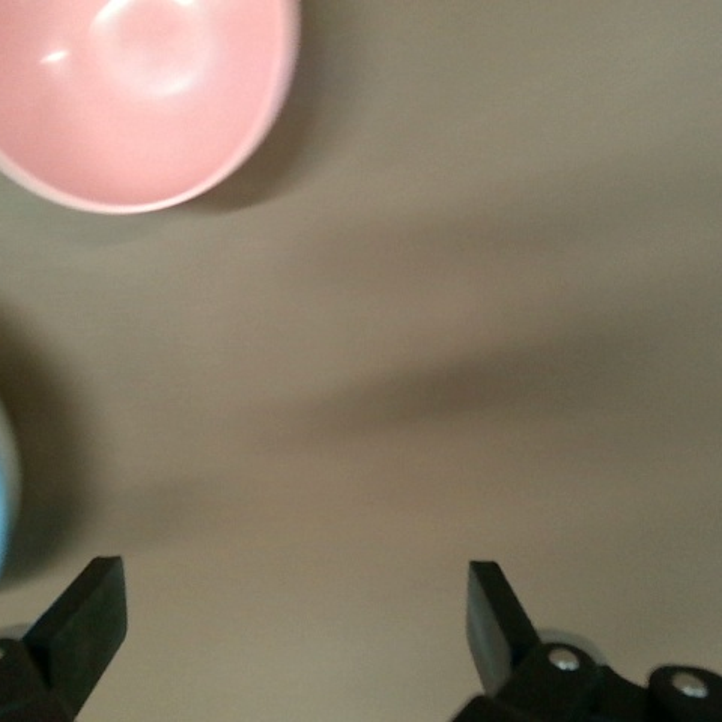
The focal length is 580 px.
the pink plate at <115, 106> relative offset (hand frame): Left by 8.8 cm, then up by 16.2 cm, then forward by 11.2 cm
